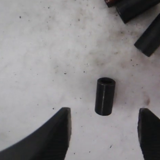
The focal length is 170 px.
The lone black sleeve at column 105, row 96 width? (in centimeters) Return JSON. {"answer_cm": 1.7}
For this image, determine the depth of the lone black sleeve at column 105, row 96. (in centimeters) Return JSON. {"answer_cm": 15.8}
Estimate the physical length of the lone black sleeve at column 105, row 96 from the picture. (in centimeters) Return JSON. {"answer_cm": 3.8}
